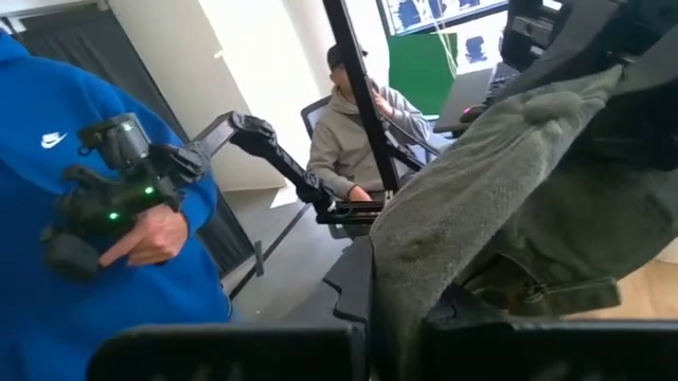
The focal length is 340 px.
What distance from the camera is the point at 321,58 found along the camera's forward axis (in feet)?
9.57

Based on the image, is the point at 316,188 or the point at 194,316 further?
the point at 316,188

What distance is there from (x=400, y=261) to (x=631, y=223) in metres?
0.14

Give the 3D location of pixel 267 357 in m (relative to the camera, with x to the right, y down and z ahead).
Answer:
(-0.008, 0.017, 0.035)

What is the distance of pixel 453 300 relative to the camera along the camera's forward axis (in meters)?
0.07

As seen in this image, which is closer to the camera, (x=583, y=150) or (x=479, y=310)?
(x=479, y=310)

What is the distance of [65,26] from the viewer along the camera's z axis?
5.467 feet

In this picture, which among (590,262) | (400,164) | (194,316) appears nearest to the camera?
(590,262)

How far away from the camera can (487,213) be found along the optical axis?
0.08 meters

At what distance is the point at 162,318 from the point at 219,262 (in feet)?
6.81

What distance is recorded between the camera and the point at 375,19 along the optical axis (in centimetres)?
353.3

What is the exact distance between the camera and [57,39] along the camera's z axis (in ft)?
5.38

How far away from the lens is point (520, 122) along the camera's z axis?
0.313ft

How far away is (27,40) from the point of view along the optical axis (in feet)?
5.10

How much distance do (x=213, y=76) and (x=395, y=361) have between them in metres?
3.09

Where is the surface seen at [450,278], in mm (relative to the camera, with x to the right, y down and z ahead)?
(23, 18, 73)

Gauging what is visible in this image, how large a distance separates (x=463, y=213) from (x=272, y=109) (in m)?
3.07

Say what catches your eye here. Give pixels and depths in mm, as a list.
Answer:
- cloth [498, 201]: 78 mm
